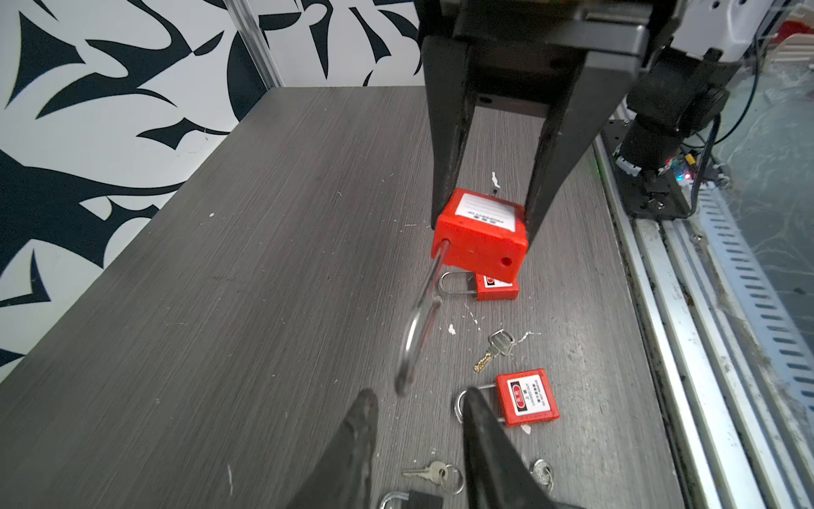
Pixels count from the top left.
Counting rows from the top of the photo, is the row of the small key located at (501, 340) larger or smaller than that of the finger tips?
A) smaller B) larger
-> A
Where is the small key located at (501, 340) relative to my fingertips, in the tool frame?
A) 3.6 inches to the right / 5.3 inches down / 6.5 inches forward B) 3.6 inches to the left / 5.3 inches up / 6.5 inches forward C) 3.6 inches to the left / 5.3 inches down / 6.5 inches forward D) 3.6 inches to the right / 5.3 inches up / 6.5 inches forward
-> A
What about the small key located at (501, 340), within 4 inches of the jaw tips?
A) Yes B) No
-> B
